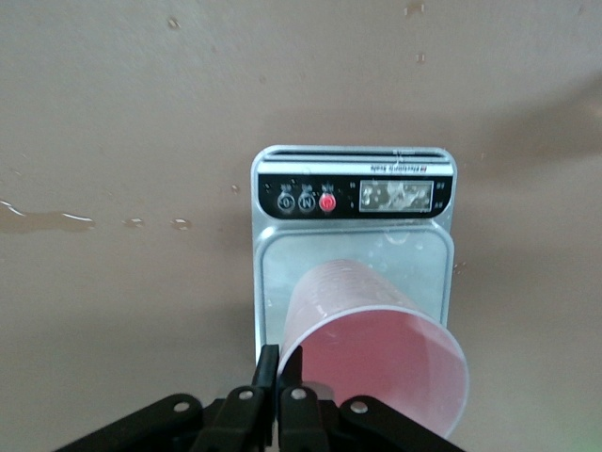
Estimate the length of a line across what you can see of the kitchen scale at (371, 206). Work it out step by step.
True size ≈ 14.1 cm
Edges: (254, 251), (453, 246)
Size in pixels = sqrt((453 - 254)^2 + (251 - 246)^2) = 199 px
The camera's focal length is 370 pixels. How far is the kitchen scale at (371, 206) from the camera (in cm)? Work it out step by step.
Distance = focal length * true size / size in pixels = 370 * 14.1 / 199 = 26.2 cm
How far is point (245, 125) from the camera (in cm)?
25.9
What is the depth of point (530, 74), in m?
0.269
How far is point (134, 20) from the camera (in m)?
0.233
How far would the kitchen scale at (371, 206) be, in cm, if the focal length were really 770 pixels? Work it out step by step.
Distance = focal length * true size / size in pixels = 770 * 14.1 / 199 = 54.6 cm
